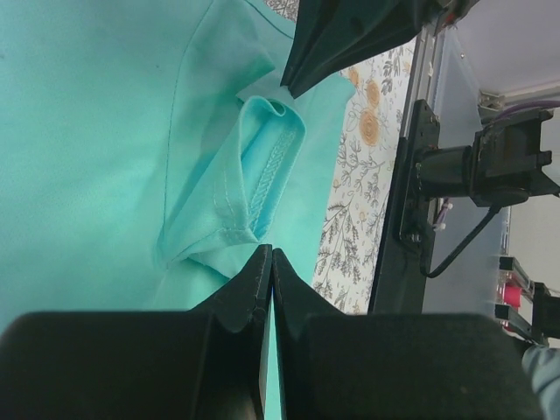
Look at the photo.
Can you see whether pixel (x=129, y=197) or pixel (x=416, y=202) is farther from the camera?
Given pixel (x=129, y=197) and pixel (x=416, y=202), the farther one from the lens is pixel (x=416, y=202).
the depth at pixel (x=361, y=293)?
The range from the camera to pixel (x=361, y=293) is 0.35m.
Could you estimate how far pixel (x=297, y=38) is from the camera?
In camera coordinates, pixel (x=297, y=38) has a depth of 0.18m.
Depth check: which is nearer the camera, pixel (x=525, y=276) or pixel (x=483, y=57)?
Of pixel (x=525, y=276) and pixel (x=483, y=57), nearest the camera position is pixel (x=483, y=57).
